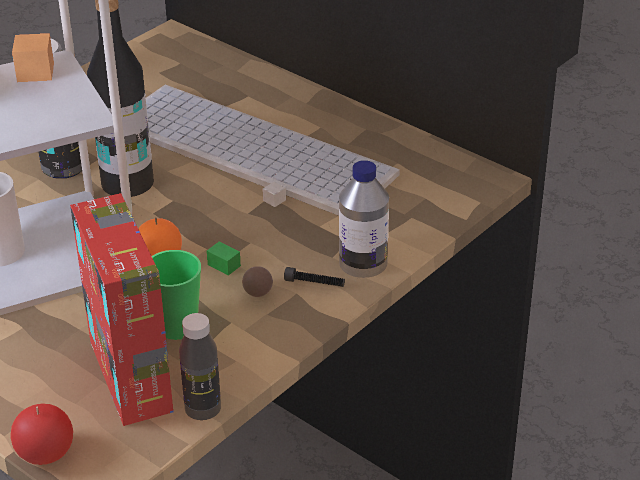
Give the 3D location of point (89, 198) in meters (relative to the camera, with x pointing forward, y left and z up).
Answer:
(1.953, 0.326, 0.059)

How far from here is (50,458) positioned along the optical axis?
1538 mm

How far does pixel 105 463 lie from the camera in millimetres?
1565

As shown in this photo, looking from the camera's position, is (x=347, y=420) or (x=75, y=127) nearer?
(x=75, y=127)

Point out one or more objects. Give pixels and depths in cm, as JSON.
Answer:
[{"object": "block", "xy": [223, 258], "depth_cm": 181.9}, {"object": "bottle", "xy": [129, 112], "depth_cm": 189.0}]

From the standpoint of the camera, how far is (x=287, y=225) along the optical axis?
1.916 m

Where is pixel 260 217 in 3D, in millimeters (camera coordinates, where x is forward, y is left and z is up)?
(1931, 83, 31)

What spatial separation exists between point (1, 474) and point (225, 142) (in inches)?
36.97

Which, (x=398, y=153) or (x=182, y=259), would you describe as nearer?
(x=182, y=259)

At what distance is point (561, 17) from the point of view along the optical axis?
1845 mm

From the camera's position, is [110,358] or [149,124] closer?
[110,358]

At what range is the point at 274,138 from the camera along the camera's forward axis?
2057 mm

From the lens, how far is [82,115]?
1.700 meters

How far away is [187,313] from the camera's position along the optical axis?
67.10 inches

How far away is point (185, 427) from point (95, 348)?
16.8 centimetres

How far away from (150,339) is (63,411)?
0.430 feet

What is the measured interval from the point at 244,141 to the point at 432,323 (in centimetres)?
48.8

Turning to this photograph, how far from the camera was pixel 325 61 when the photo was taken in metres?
2.174
